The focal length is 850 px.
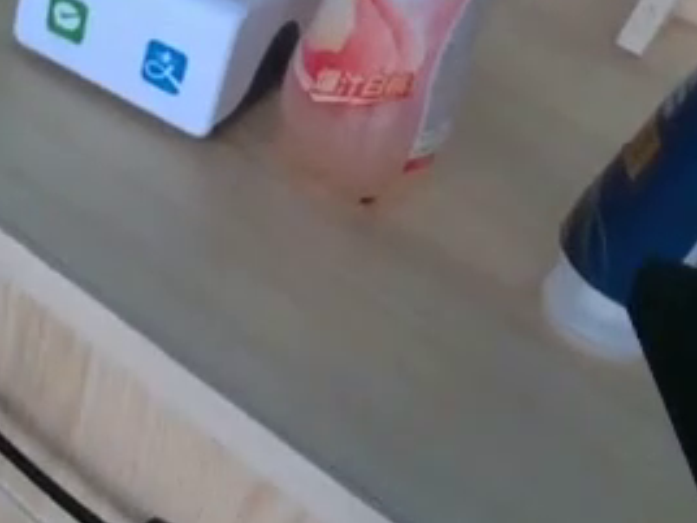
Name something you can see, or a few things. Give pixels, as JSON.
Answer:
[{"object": "drawer handle", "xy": [66, 490]}]

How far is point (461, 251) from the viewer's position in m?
0.35

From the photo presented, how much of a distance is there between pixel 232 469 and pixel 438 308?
0.10 m

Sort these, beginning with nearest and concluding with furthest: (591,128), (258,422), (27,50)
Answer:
1. (258,422)
2. (27,50)
3. (591,128)

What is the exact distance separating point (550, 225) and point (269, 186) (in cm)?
12.7

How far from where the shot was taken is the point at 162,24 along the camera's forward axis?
311 millimetres

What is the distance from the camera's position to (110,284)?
27.8 cm

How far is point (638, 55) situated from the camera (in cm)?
53.0

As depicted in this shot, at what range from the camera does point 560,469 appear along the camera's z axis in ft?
0.94

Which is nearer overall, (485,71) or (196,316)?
(196,316)

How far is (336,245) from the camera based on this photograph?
1.077 ft

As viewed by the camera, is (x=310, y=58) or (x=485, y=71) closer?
(x=310, y=58)

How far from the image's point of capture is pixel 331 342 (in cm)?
29.4

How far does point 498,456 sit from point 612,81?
0.29 metres

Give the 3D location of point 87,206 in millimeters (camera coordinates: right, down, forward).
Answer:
(-95, -20, 299)

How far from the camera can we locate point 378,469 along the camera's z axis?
10.30 inches

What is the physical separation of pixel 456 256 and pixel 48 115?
0.564 feet

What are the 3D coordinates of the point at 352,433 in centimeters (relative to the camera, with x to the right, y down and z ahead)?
(0.1, 5.5, 26.9)
